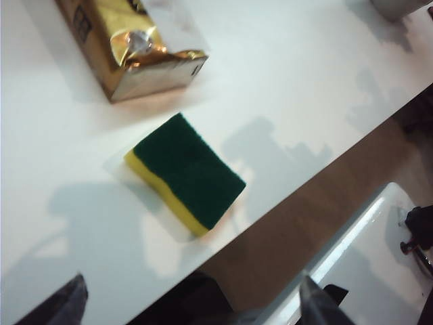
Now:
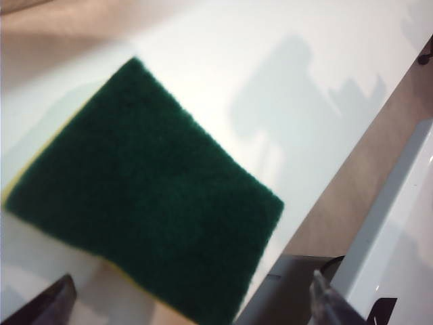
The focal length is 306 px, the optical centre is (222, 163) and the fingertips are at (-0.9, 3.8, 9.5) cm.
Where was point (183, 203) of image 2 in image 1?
[195, 171]
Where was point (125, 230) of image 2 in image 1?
[171, 171]
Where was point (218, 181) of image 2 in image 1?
[212, 166]
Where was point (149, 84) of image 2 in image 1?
[184, 122]
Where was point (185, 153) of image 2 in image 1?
[198, 151]
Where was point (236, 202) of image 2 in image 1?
[220, 175]
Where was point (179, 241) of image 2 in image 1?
[192, 184]
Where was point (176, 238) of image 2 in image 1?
[191, 183]
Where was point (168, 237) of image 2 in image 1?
[187, 181]
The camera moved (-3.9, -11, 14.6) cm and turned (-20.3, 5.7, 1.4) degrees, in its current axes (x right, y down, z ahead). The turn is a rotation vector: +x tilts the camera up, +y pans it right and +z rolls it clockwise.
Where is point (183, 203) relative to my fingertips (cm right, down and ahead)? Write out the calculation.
Match in image 1: (195, 171)
Lens distortion: small
With the camera's turn undone = (195, 171) rotated by (20.3, -5.7, -1.4) degrees = (160, 59)
Shift in y = 59 - 203 = -144 px
Pixels from centre = 59 - 163 = -104 px
Depth = (focal length * move down - pixels from centre * move ahead) / shift = (306 * (-11) - (-104) * 14.6) / (-144) = (-3366 - (-1518.4)) / (-144) = -1847.6 / (-144) = 12.8 cm
Right of the camera = (x - centre x) * depth / focal length = (183 - 222) * 12.8 / 306 = -1.6 cm
Down from the camera = (y - centre y) * depth / focal length = (203 - 163) * 12.8 / 306 = 1.7 cm
Offset = (right, down, depth) - fingertips = (-1.6, 1.7, 12.8) - (-0.9, 3.8, 9.5) = (-0.7, -2.1, 3.3) cm
Between the fingers? no
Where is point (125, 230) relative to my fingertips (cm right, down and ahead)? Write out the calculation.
Match in image 1: (171, 171)
Lens distortion: small
With the camera's turn undone = (171, 171) rotated by (20.3, -5.7, -1.4) degrees = (134, 59)
Shift in y = 59 - 230 = -171 px
Pixels from centre = 59 - 163 = -104 px
Depth = (focal length * move down - pixels from centre * move ahead) / shift = (306 * (-11) - (-104) * 14.6) / (-171) = (-3366 - (-1518.4)) / (-171) = -1847.6 / (-171) = 10.8 cm
Right of the camera = (x - centre x) * depth / focal length = (125 - 222) * 10.8 / 306 = -3.4 cm
Down from the camera = (y - centre y) * depth / focal length = (230 - 163) * 10.8 / 306 = 2.4 cm
Offset = (right, down, depth) - fingertips = (-3.4, 2.4, 10.8) - (-0.9, 3.8, 9.5) = (-2.5, -1.4, 1.3) cm
Between the fingers? no
